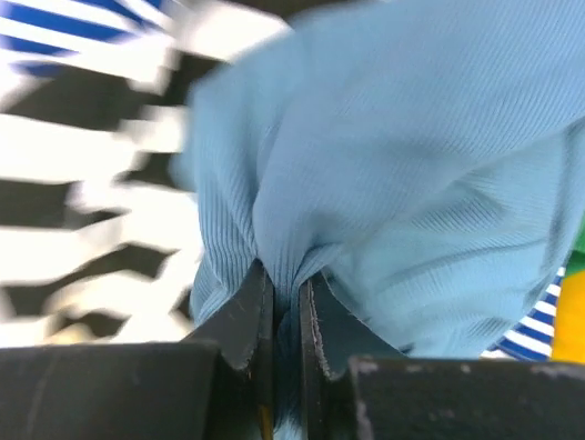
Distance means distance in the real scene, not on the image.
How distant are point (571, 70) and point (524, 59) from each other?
0.057 ft

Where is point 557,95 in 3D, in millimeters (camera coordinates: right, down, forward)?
(86, -41, 141)

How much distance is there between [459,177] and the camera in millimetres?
148

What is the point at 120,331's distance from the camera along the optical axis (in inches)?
8.42

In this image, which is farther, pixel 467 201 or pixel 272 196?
pixel 467 201

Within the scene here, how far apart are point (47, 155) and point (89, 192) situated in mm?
18

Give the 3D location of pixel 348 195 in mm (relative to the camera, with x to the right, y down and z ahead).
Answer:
(17, -8, 134)

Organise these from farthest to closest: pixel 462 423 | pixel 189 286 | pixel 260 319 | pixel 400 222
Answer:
pixel 189 286 → pixel 400 222 → pixel 260 319 → pixel 462 423

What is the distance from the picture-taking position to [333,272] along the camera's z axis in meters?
0.151

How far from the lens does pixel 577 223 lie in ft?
0.563

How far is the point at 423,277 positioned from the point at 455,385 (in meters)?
0.131

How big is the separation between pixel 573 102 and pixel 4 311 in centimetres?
21.1

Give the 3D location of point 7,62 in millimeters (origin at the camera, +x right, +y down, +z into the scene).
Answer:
(-89, -49, 134)

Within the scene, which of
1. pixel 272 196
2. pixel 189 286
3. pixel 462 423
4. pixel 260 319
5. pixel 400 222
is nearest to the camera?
pixel 462 423

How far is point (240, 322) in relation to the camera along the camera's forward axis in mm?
90

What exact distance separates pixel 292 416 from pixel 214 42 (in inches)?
4.69

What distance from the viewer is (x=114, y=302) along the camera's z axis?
208mm

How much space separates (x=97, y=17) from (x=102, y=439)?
136 millimetres

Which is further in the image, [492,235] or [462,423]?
[492,235]

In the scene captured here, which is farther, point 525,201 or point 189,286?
point 189,286

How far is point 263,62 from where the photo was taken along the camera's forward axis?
0.152 meters

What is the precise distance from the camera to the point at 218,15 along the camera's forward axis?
0.475 ft

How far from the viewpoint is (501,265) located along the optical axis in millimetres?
162
